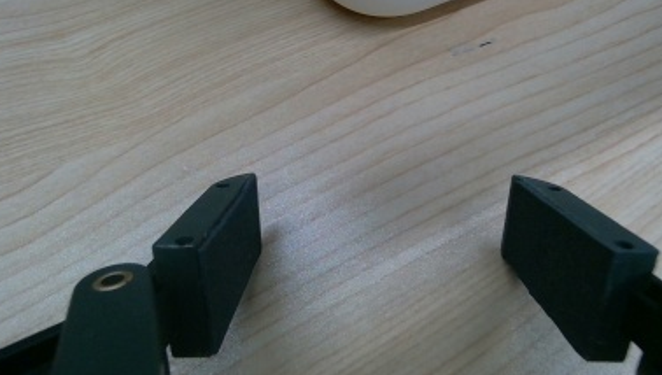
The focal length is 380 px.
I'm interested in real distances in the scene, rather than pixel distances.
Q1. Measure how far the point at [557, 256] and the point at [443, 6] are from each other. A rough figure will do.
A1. 12 centimeters

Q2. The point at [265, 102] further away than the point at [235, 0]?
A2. No

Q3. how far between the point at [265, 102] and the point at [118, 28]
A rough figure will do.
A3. 7 centimeters

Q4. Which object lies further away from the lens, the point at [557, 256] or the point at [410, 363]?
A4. The point at [410, 363]

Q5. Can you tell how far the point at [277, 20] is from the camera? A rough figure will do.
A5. 15 centimeters

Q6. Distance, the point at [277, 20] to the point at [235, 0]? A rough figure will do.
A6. 2 centimeters

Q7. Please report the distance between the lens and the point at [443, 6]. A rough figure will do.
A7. 15 centimeters

